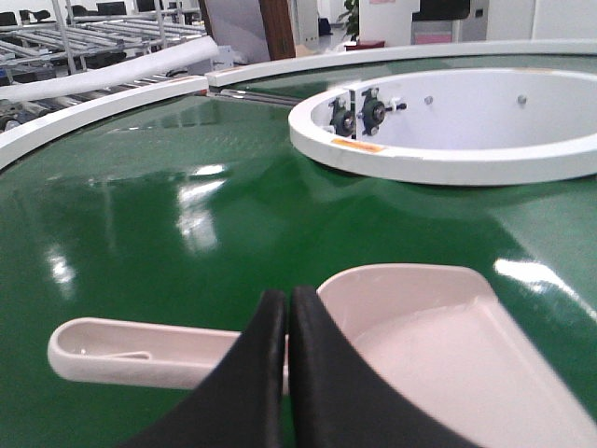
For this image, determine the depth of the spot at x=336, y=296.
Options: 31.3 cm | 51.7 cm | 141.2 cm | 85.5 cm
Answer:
31.3 cm
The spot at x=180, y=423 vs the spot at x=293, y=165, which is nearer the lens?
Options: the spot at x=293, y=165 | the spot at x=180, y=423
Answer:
the spot at x=180, y=423
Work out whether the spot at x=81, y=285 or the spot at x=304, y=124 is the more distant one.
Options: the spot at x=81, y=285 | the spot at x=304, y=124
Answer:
the spot at x=304, y=124
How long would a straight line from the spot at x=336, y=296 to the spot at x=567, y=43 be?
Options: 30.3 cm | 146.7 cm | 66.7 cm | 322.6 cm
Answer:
146.7 cm
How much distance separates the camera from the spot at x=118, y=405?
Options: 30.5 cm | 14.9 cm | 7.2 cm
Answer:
30.5 cm
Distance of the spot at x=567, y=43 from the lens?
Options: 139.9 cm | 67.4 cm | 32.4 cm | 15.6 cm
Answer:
139.9 cm
